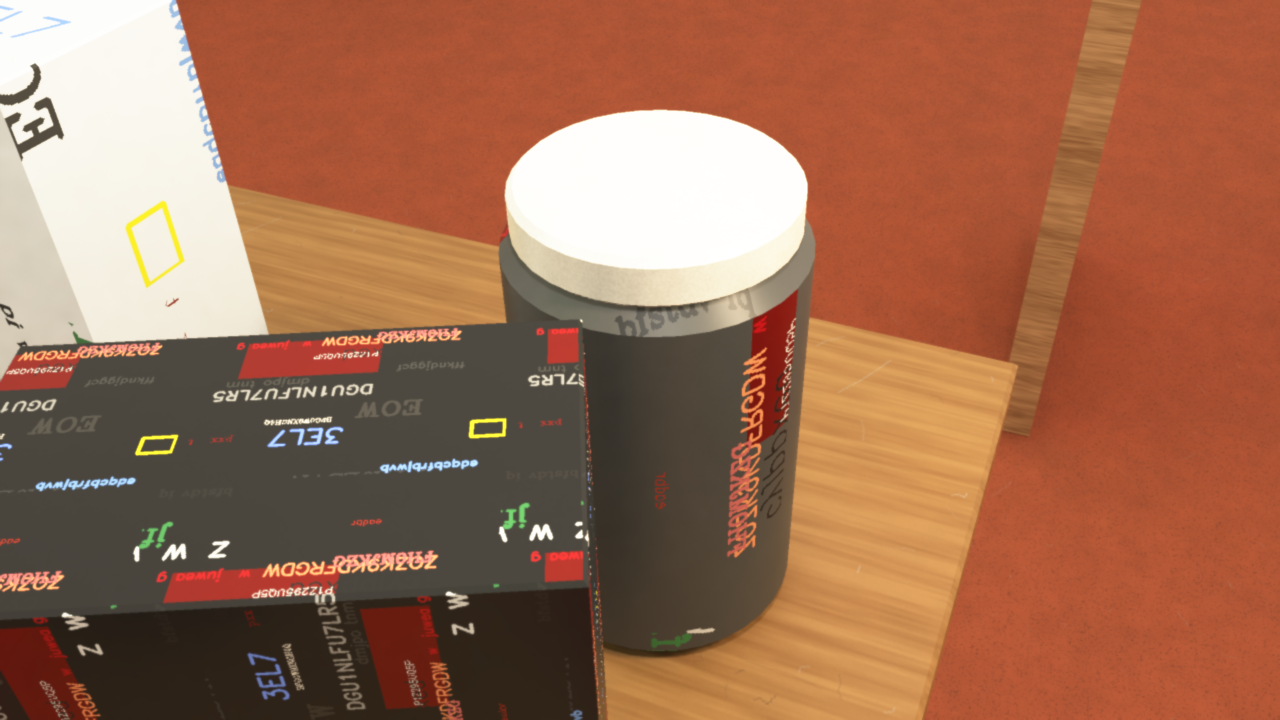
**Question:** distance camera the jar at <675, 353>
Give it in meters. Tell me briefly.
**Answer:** Looks like 0.292 metres.

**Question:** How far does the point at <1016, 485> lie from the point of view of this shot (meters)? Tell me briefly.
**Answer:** 1.299 metres.

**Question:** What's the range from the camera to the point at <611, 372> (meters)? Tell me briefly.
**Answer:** Somewhere near 0.298 metres.

